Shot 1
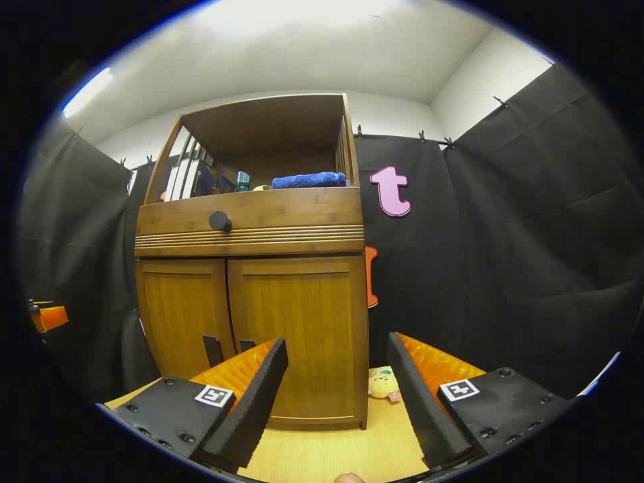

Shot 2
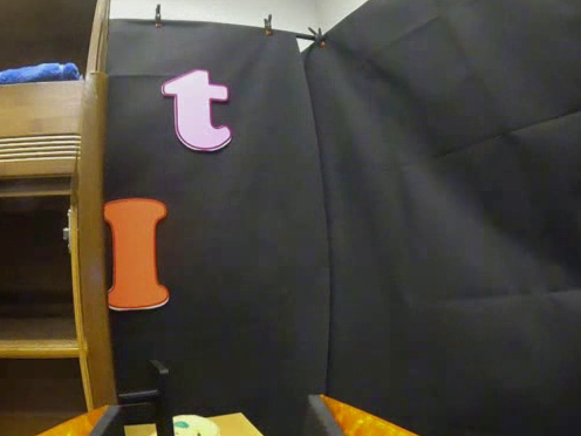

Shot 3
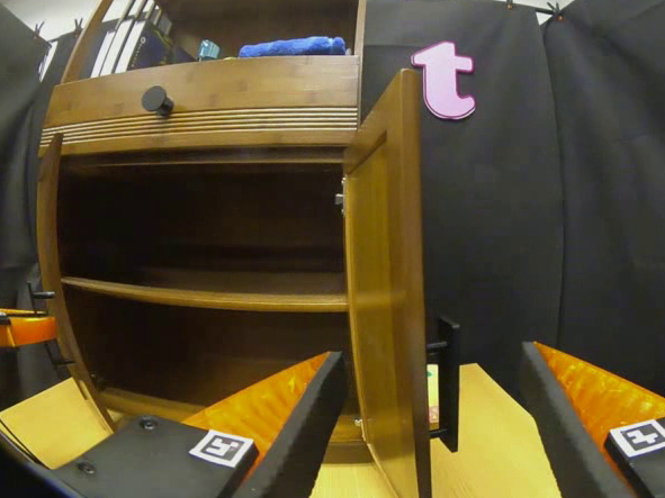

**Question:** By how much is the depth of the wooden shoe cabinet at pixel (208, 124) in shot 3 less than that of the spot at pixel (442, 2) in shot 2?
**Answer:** 38.3 centimeters.

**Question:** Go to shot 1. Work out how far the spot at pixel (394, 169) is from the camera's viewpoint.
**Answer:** 109.2 centimeters.

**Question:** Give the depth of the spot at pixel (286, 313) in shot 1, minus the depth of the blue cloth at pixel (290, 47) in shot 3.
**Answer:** -8.6 centimeters.

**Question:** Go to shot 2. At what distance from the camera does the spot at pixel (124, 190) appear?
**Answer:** 96.2 centimeters.

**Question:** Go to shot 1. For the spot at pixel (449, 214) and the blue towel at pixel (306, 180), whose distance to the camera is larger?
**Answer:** The spot at pixel (449, 214).

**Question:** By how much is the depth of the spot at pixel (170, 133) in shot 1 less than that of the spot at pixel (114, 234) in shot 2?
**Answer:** 35.8 centimeters.

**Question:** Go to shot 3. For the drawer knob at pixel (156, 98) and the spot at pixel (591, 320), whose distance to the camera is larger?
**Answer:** The spot at pixel (591, 320).

